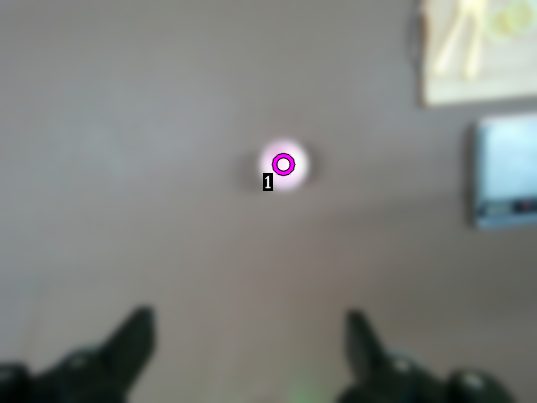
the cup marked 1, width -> 83 mm.
